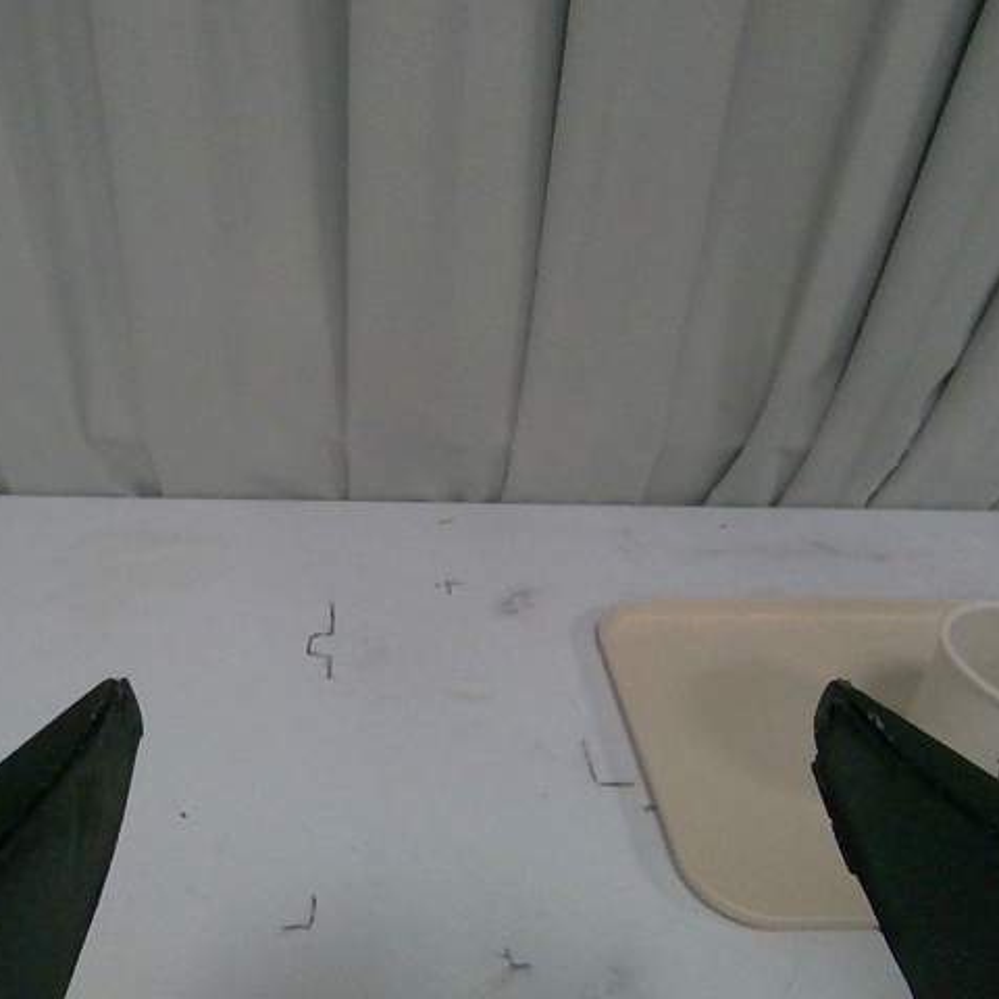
### Is the gripper going to be short of the mug even after moving 27 cm in the direction it points?
no

### need to line up on the mug, how much each way
I need it in cm. A rough figure will do.
right 25 cm, down 17 cm

